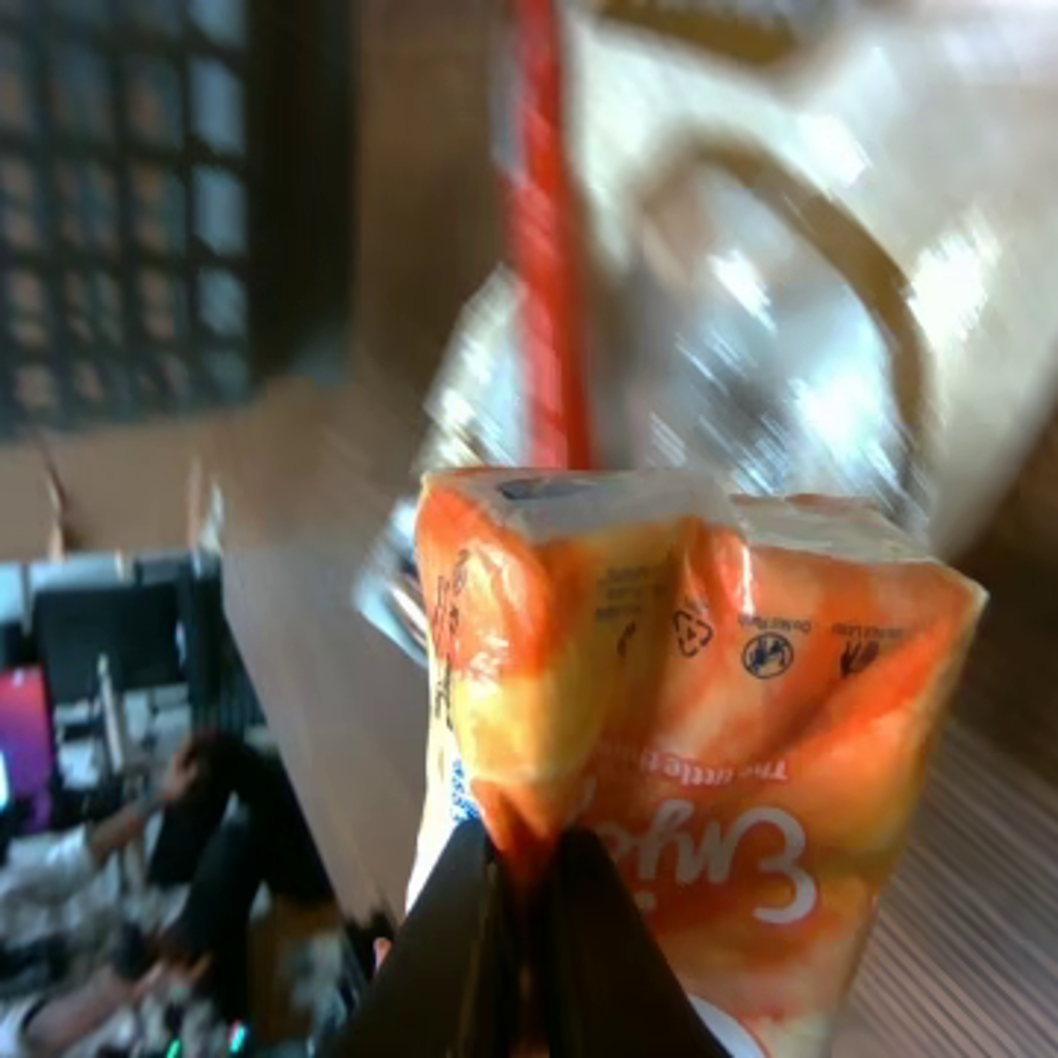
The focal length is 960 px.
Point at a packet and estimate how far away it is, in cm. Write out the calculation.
Pixel: (703, 642)
Edge pixels: (429, 654), (908, 816)
Span in pixels = sqrt((908 - 429)^2 + (816 - 654)^2) = 506 px
Physical span: about 5.1 cm
Distance from the camera = focal length * physical span / span in pixels = 960 * 5.1 / 506 = 9.7 cm
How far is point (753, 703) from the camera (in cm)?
9.0
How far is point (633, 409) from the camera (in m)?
0.165
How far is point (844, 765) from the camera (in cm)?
9.3
